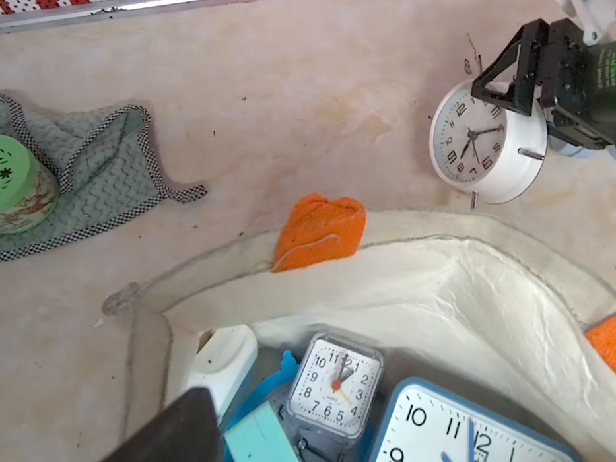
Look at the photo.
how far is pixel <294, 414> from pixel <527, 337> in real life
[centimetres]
Approximately 18.0 centimetres
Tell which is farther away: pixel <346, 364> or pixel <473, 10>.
Pixel <473, 10>
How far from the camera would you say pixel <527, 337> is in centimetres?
Approximately 24.6 centimetres
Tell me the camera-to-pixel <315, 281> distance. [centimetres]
Approximately 24.4 centimetres
